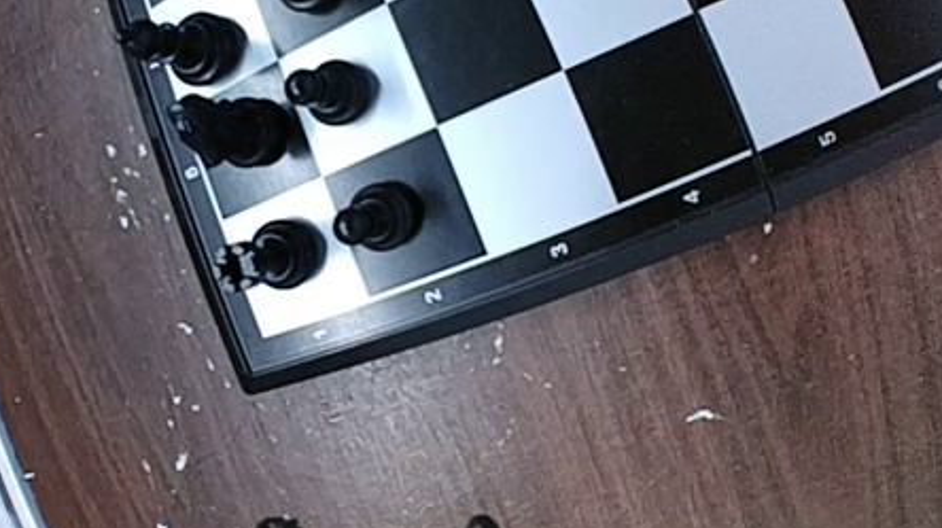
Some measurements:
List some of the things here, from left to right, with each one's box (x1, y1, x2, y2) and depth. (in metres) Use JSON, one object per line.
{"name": "black chess piece", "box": [121, 13, 246, 87], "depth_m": 0.177}
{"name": "black chess piece", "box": [170, 95, 293, 168], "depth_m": 0.170}
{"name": "black chess piece", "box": [214, 221, 325, 293], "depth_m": 0.172}
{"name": "black chess piece", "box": [284, 59, 376, 125], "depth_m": 0.166}
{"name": "black chess piece", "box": [333, 182, 424, 252], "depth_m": 0.163}

